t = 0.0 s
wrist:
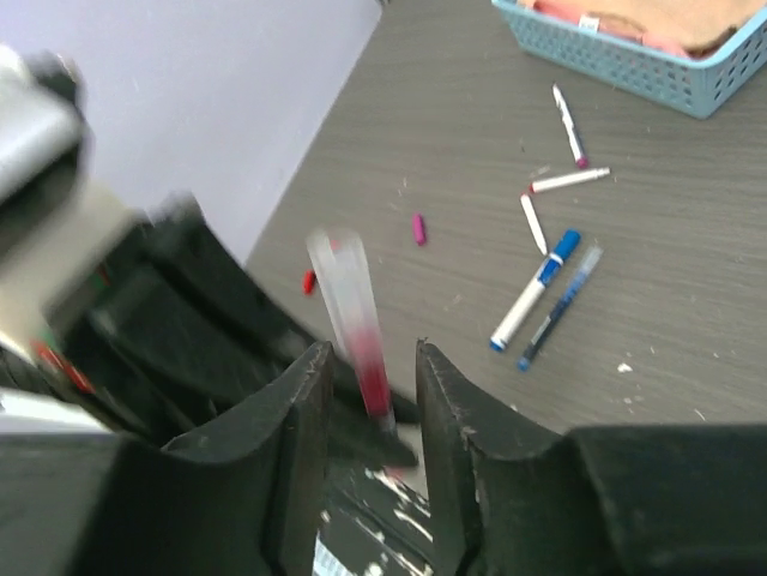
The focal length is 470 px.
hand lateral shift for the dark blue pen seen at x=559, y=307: 0.179 m right
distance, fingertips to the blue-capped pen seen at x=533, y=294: 0.357 m
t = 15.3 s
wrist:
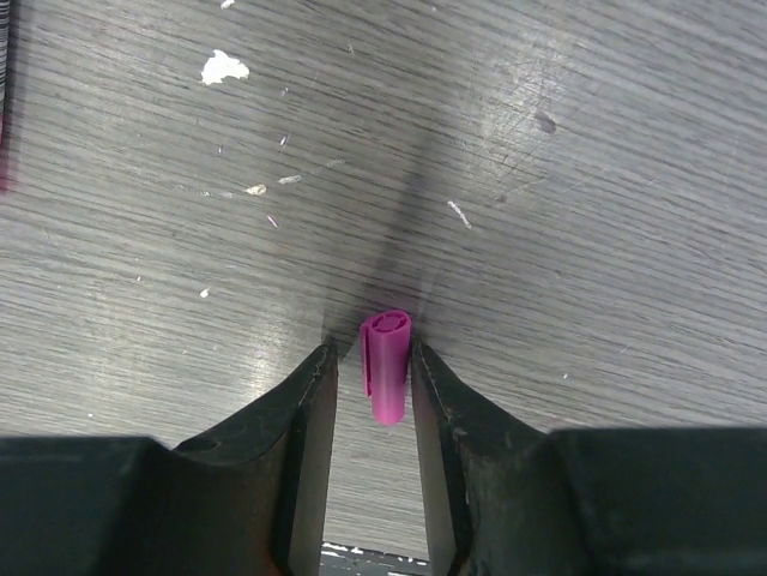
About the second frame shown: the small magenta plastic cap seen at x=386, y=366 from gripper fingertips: 0.009 m
